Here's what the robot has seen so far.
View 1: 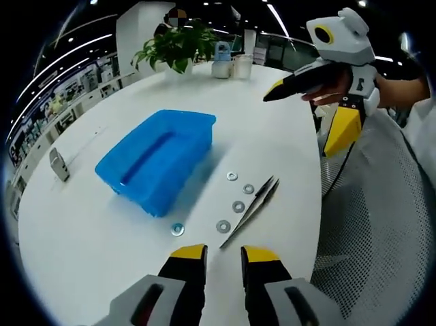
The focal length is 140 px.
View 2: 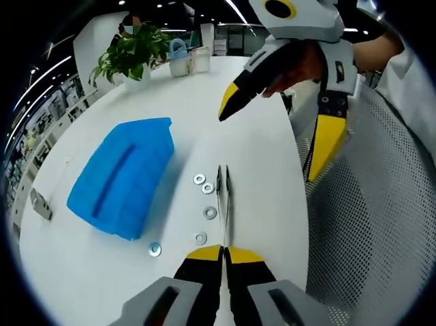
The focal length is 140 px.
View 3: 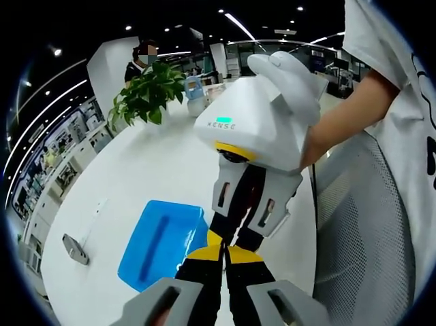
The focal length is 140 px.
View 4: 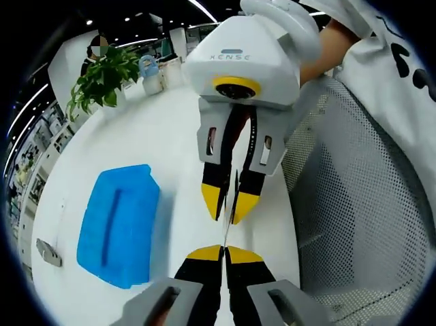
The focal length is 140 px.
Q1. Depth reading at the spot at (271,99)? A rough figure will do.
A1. ~0.08 m

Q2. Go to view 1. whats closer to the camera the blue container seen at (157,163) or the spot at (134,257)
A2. the spot at (134,257)

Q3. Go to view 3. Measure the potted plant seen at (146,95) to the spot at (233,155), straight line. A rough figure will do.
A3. ~0.50 m

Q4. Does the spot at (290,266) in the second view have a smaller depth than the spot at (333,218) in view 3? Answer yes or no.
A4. yes

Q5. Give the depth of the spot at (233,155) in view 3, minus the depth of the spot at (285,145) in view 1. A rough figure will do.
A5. -0.17 m

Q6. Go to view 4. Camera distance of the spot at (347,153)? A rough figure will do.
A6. ~0.13 m

